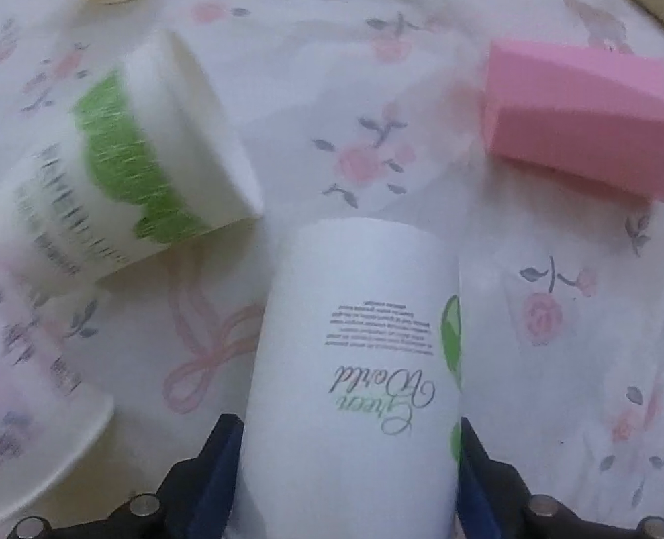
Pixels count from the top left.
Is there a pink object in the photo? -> Yes, there is a pink object with angular faces at the upper right.
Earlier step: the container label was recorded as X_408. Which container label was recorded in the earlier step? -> The recorded container label was X_408.
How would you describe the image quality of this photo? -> The image is somewhat soft and hazy, with dim lighting.
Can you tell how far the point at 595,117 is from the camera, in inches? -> 5
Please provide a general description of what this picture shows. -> The picture shows several paper cups and a pink angular object on a pale fabric with a floral print, with the dark jaws of a gripper around one white cup at the bottom edge.
